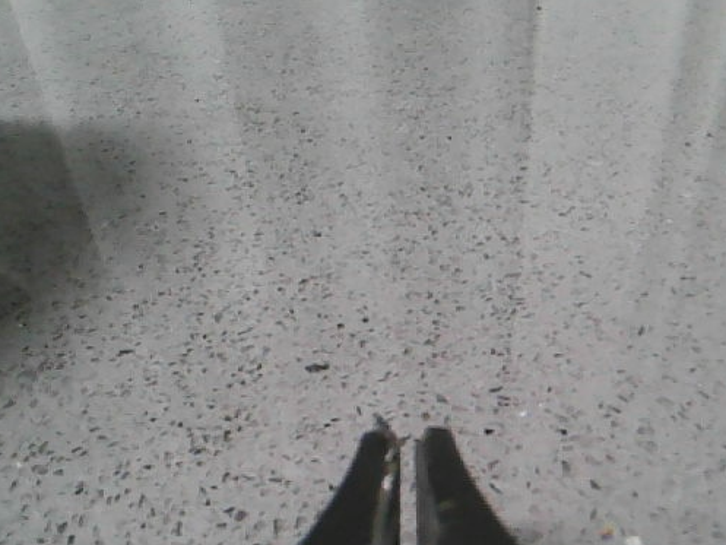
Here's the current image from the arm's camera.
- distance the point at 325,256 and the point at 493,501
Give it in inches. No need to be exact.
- approximately 4 in
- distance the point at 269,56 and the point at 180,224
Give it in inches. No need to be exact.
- approximately 7 in
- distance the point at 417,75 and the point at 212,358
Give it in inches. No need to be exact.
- approximately 8 in
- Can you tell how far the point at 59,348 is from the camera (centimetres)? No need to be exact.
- approximately 20 cm
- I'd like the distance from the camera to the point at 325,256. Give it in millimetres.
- approximately 232 mm
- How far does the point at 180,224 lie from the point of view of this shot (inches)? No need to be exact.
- approximately 10 in
